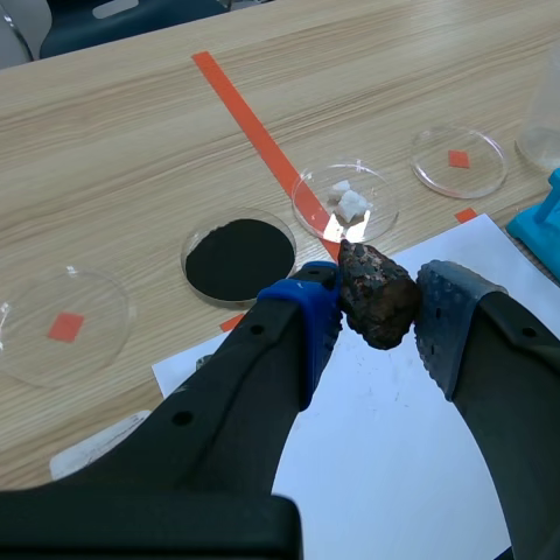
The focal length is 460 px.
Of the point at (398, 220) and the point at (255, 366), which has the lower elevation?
point at (398, 220)

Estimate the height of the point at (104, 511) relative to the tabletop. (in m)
0.239

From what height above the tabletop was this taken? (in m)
0.296

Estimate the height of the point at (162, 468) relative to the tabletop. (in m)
0.224

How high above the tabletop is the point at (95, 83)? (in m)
0.000

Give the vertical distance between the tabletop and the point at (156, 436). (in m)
0.220

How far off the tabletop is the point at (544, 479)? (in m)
0.203

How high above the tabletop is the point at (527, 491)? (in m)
0.195

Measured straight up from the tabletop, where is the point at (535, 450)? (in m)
0.203

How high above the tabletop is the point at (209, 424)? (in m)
0.219

